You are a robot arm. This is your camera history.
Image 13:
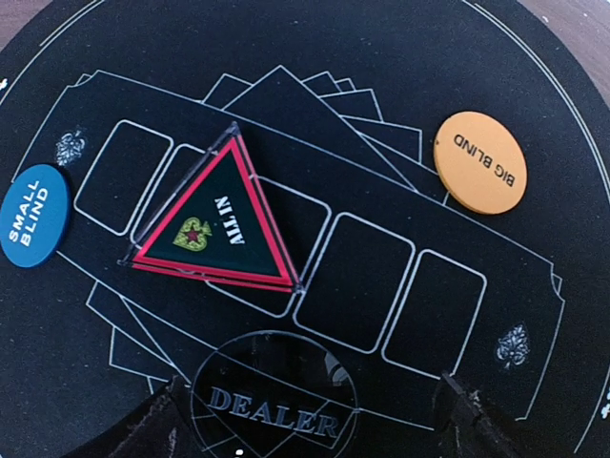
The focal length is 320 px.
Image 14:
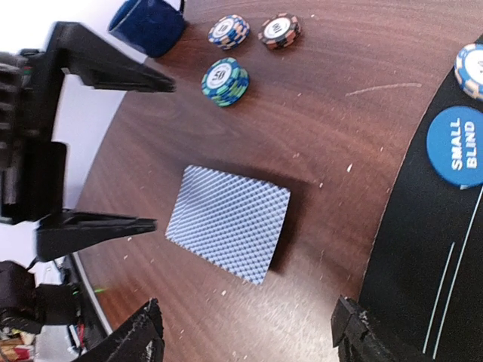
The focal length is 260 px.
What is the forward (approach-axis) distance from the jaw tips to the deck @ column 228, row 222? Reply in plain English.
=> About 8.4 cm.
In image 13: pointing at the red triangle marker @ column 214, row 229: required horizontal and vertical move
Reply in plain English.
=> Just 3.6 cm left and 4.0 cm up.
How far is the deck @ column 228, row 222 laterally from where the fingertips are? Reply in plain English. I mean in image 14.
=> Roughly 1.3 cm left.
